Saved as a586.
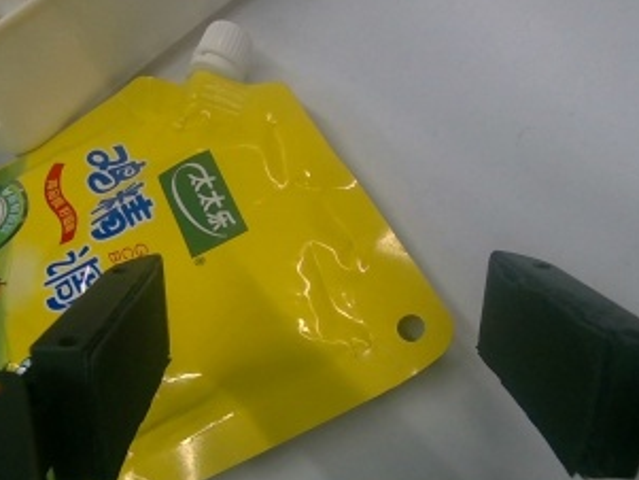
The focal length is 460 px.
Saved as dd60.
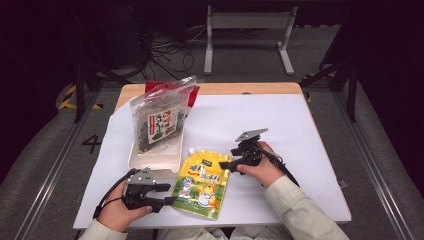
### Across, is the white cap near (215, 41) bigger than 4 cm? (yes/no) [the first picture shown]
no

